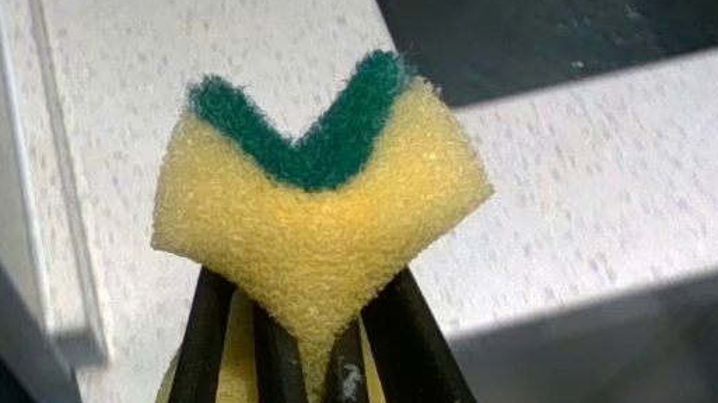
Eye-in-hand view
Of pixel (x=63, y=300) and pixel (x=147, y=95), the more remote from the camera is pixel (x=147, y=95).
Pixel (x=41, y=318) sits 0.298m from the camera.
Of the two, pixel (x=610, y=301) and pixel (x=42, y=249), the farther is pixel (x=610, y=301).
